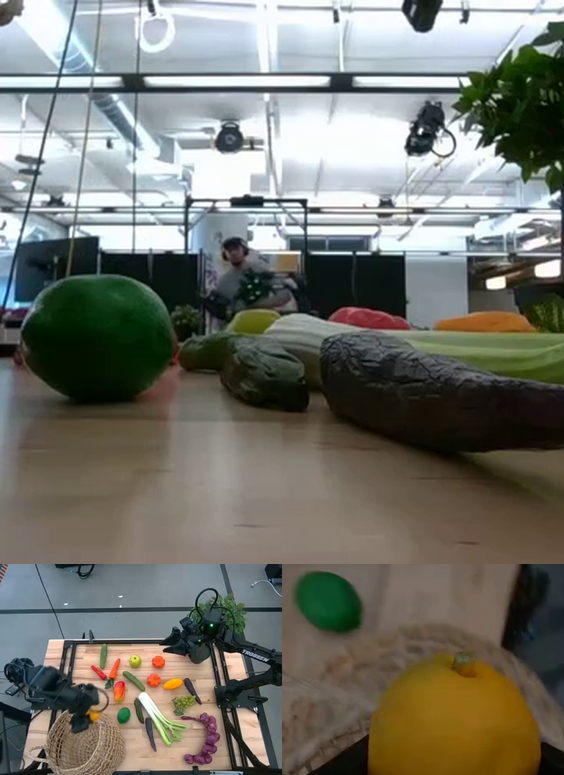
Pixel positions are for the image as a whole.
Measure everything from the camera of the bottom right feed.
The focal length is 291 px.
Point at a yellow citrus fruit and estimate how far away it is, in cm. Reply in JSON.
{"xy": [452, 757], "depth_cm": 7.6}
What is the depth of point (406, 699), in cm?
8.3
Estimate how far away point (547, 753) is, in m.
0.086
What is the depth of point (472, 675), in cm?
8.8
